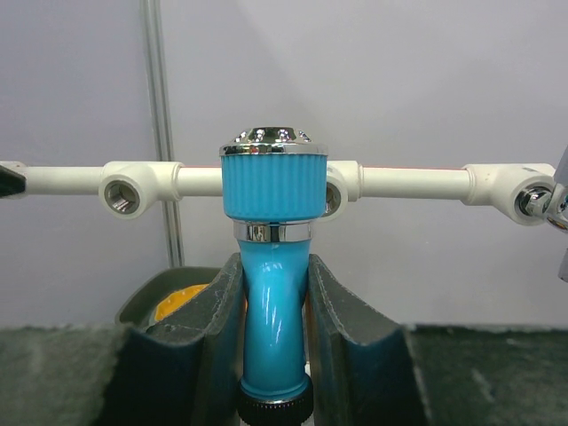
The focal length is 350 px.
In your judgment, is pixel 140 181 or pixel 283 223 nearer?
pixel 283 223

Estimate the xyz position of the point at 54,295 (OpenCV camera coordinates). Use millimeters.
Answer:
(-442, 160, 666)

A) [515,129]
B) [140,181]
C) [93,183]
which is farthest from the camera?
[515,129]

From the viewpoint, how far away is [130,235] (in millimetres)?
805

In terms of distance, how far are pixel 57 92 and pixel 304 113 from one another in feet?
1.490

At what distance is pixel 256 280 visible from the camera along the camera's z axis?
113mm

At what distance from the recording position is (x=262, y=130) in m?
0.111

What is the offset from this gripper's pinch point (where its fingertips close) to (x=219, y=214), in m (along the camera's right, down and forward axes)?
(-0.150, -0.019, 0.693)

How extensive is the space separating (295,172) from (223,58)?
0.700 m

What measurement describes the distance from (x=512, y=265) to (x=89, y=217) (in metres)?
0.804

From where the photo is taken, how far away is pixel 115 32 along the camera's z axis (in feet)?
2.297

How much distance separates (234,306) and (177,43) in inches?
31.60

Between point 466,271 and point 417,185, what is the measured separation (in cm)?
43.7

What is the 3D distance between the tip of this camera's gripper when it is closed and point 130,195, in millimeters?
164

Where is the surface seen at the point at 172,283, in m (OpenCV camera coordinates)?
(-0.261, 0.166, 0.822)

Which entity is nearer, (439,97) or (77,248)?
(439,97)

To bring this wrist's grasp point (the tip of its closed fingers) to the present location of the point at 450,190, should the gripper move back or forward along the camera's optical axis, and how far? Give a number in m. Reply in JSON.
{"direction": "forward", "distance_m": 0.125}

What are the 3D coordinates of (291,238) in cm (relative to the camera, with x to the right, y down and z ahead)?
(0.3, 0.8, 11.2)

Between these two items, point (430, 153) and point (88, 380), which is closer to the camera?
point (88, 380)

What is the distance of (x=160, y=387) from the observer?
1.93 inches

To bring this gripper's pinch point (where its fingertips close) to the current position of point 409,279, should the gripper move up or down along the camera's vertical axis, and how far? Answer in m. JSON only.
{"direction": "down", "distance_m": 0.107}

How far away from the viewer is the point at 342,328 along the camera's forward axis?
0.246ft

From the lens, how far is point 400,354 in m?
0.041

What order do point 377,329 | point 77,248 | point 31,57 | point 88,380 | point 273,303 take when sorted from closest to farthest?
point 88,380 < point 377,329 < point 273,303 < point 31,57 < point 77,248

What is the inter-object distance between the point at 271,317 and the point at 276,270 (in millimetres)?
15

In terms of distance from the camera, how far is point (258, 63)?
0.691m

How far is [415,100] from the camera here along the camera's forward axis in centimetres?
58.3
